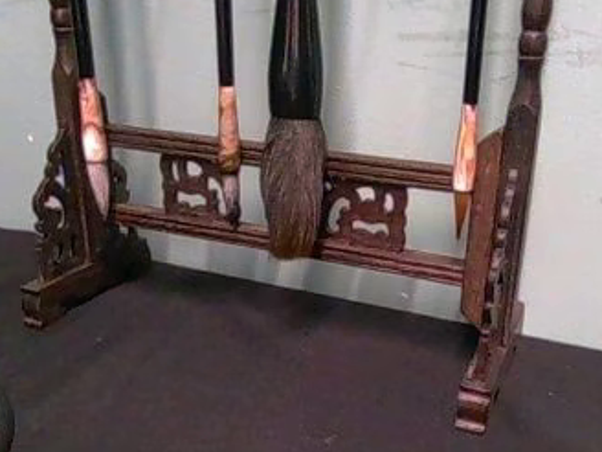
Q1. nearer the camera? the spot at pixel x=213, y=124 or the spot at pixel x=410, y=373
A1. The spot at pixel x=410, y=373

Q2. Depth check: is the spot at pixel x=511, y=375 in front of the spot at pixel x=164, y=74 from the camera's point of view?
A2. Yes

Q3. what depth is the spot at pixel x=178, y=201 at
Give it in cm. A rough figure will do. Spell it out.
A3. Forty-one centimetres

Q4. What's the straight distance from the spot at pixel x=511, y=375 over to the spot at pixel x=213, y=124 (cm)? A rough figure will do. Spell it out.
A4. Twenty-three centimetres

Q5. What depth does the camera see the spot at pixel x=184, y=180 at (cm)? A rough figure will do. Spell it out.
A5. Forty centimetres

Q6. is the spot at pixel x=597, y=247 further away than 21 centimetres from cam
A6. Yes

